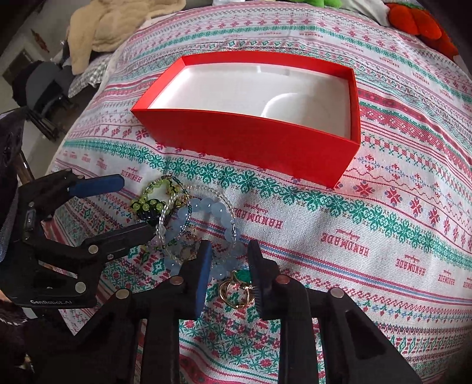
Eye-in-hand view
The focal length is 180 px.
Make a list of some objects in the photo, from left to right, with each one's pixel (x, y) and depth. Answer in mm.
1. gold ring: [223, 287], 122 mm
2. red box: [297, 116], 117 mm

